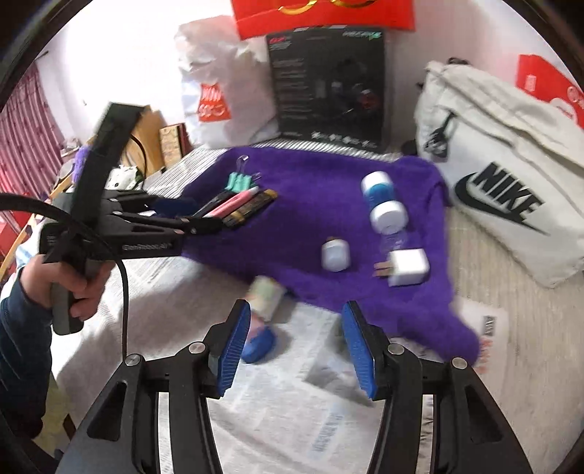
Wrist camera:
Operator: camera to the point at (x=145, y=139) distance pls
(A) 51.8 inches (B) 26.8 inches
Robot: B
Operator: What depth does the camera see the point at (x=284, y=106) at?
(A) 14.7 inches (B) 10.4 inches
Robot: A
Operator: Need depth of the point at (x=364, y=146) from the camera.
(A) 14.4 inches (B) 39.7 inches (C) 28.3 inches (D) 20.2 inches
Robot: A
Operator: Which is farther from the spot the photo was taken from, the point at (x=206, y=175) or the point at (x=304, y=115)?
(A) the point at (x=206, y=175) (B) the point at (x=304, y=115)
Robot: B
Operator: How far does the camera sit from the point at (x=410, y=306)?
(A) 15.5 inches (B) 5.8 inches (C) 3.5 inches (D) 9.5 inches
Robot: B
Operator: please estimate depth for the point at (x=443, y=319)
(A) 5.3 inches (B) 9.4 inches (C) 1.7 inches (D) 3.0 inches
Robot: A
Operator: what's the real distance the point at (x=206, y=175) to the point at (x=410, y=306)
(A) 5.8 inches (B) 12.6 inches (C) 8.6 inches
Robot: B
